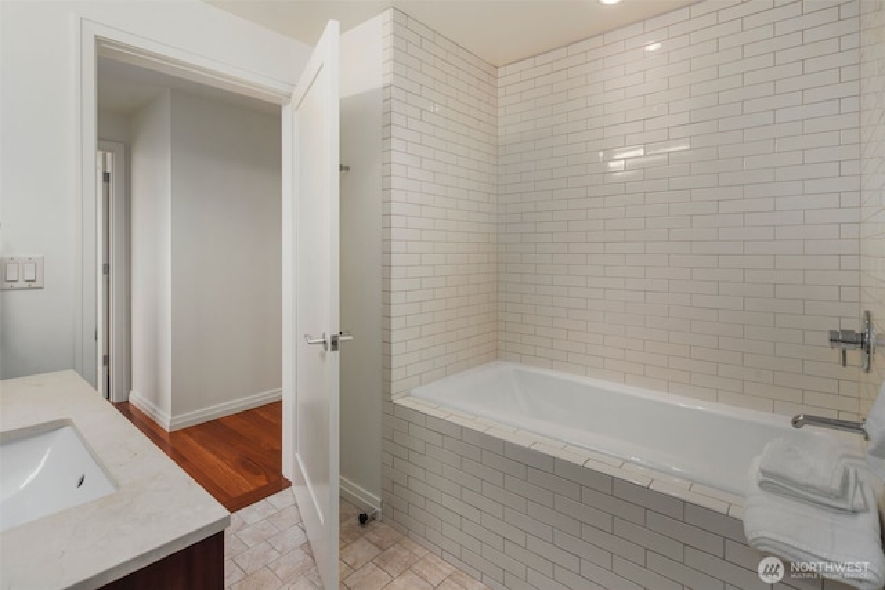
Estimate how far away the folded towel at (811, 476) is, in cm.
102.6
